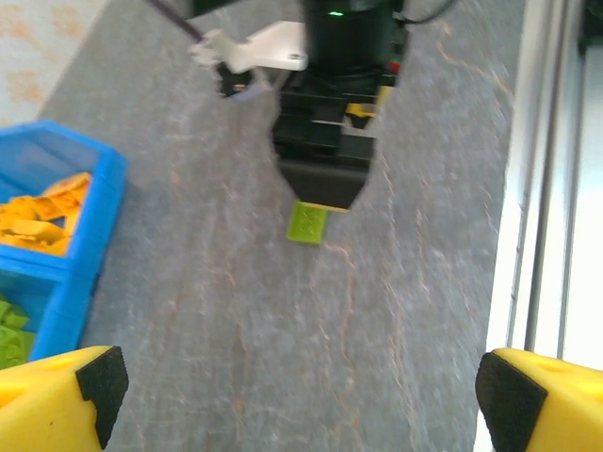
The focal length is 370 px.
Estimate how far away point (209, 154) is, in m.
0.453
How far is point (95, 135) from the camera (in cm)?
54.2
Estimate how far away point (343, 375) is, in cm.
30.4
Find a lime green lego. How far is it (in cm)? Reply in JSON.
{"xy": [308, 220], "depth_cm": 36.1}
